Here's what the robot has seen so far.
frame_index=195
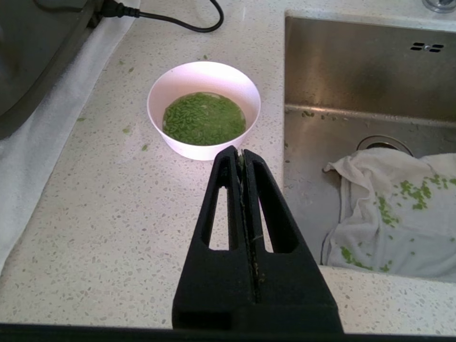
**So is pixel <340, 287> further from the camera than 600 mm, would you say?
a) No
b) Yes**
a

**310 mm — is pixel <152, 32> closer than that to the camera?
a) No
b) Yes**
a

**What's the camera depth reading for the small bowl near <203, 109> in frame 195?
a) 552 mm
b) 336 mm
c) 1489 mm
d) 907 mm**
b

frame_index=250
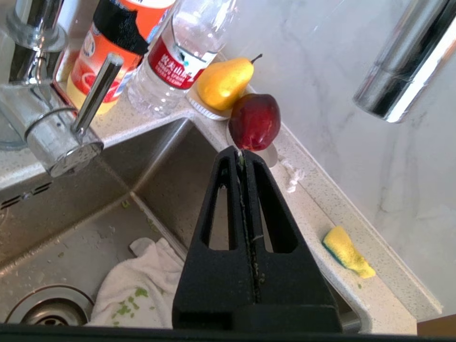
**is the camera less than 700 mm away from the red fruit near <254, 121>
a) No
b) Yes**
b

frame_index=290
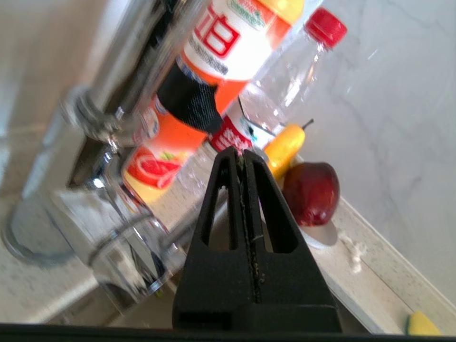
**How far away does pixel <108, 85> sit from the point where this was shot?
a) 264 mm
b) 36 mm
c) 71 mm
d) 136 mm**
d

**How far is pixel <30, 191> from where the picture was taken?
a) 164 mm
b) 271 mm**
a

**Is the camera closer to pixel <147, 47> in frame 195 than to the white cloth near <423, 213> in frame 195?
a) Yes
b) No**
a

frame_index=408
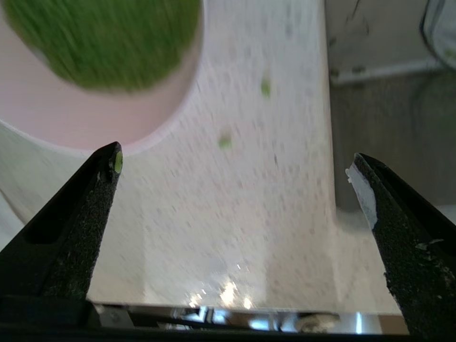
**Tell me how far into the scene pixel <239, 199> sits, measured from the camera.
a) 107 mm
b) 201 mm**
b

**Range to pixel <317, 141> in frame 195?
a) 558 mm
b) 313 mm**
a

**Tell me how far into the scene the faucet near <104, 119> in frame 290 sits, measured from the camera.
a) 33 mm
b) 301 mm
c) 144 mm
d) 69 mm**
c

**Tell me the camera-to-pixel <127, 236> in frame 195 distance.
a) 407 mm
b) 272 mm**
b

